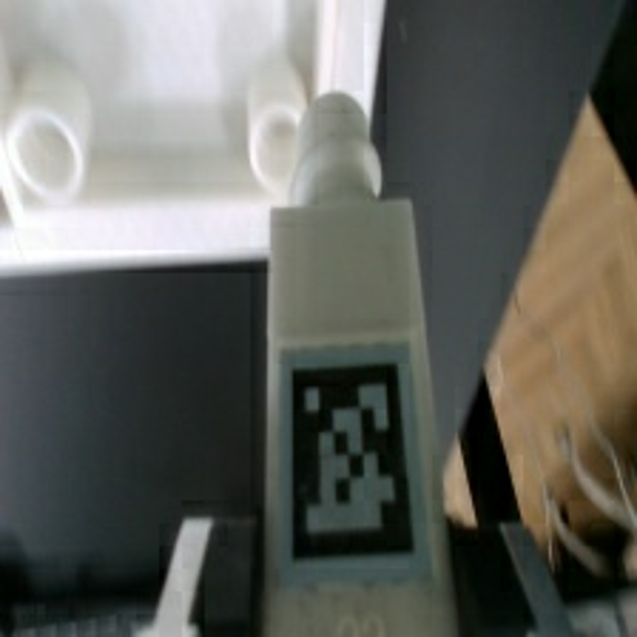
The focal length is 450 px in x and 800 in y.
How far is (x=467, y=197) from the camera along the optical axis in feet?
1.008

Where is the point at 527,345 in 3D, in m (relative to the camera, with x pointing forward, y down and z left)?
(1.665, 0.067, -0.754)

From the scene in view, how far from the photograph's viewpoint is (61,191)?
9.02 inches

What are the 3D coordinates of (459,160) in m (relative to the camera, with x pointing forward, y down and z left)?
(0.292, -0.056, -0.088)

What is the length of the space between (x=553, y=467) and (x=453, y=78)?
2.193m

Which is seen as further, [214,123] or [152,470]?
[152,470]

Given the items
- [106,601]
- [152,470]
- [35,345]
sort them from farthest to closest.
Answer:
1. [106,601]
2. [152,470]
3. [35,345]

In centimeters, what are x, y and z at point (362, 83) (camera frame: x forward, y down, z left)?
(22.2, -6.4, -1.9)

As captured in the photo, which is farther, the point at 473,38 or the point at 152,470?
the point at 152,470

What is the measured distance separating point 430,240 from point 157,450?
9.90 inches

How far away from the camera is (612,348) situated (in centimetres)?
175.6

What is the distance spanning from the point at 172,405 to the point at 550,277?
1.448 meters

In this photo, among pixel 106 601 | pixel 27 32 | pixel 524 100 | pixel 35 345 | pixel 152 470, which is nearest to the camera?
pixel 27 32

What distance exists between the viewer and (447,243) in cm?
32.4

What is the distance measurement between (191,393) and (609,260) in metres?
1.581

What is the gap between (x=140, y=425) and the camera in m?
0.372

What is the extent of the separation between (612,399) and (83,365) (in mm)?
2145

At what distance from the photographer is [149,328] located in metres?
0.322

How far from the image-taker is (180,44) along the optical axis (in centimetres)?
22.9

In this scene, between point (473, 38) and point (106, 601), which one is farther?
point (106, 601)

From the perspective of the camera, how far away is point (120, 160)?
252 mm

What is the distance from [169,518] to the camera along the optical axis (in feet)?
1.466

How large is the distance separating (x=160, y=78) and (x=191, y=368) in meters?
0.147
